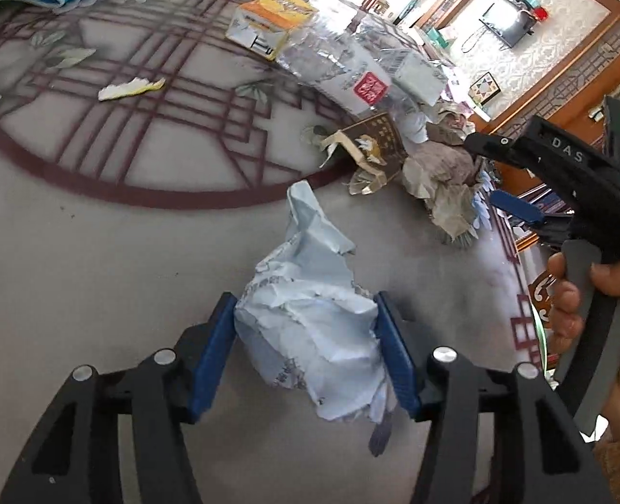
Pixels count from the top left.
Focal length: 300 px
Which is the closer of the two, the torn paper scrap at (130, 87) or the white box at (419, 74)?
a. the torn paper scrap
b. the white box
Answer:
a.
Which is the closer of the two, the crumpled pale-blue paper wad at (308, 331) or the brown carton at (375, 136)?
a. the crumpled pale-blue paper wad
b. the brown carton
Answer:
a.
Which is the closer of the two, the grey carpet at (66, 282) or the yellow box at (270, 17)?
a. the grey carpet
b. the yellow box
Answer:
a.
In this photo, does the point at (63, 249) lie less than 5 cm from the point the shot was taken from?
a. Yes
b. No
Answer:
b.
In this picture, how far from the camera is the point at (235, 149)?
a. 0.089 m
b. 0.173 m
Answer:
b.
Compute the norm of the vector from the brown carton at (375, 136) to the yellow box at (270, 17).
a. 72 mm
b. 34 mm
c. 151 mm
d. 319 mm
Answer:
c.
